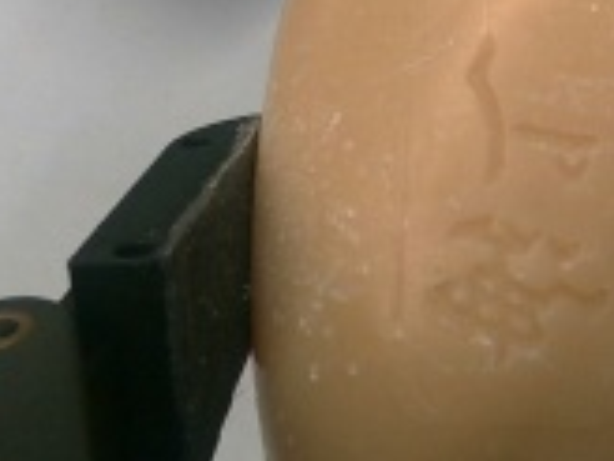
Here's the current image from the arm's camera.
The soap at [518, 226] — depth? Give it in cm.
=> Roughly 7.4 cm
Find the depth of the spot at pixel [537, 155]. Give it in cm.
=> Roughly 7.5 cm
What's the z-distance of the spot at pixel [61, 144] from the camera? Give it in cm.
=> Roughly 21.7 cm
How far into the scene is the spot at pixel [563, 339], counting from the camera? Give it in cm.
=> Roughly 7.4 cm
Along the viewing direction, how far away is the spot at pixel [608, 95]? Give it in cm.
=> Roughly 7.5 cm
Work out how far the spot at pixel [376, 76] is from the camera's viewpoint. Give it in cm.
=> Roughly 8.1 cm
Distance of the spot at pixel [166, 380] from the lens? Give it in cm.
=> Roughly 7.8 cm
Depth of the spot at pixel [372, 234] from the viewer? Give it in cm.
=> Roughly 7.9 cm
